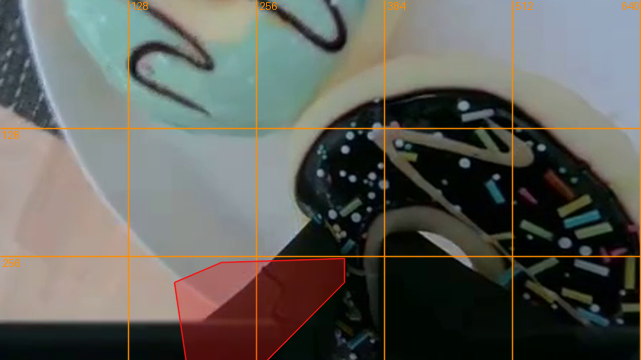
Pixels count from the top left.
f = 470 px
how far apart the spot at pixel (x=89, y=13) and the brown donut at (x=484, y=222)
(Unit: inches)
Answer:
approximately 3.6 in
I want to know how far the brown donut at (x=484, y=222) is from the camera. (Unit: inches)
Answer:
approximately 3.4 in
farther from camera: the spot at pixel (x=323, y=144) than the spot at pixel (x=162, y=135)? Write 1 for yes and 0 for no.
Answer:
0
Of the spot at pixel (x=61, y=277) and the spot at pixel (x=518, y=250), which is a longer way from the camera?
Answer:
the spot at pixel (x=61, y=277)
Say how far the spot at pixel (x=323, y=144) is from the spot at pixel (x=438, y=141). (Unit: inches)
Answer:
approximately 0.9 in
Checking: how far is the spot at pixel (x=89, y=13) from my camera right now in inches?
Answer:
approximately 3.9 in
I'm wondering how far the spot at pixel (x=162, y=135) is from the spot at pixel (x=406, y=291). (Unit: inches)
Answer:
approximately 3.4 in
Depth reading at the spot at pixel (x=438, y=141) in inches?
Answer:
approximately 3.4 in
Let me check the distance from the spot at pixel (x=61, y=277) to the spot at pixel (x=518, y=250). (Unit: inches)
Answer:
approximately 6.0 in
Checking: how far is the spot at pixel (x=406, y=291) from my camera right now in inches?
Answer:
approximately 2.9 in
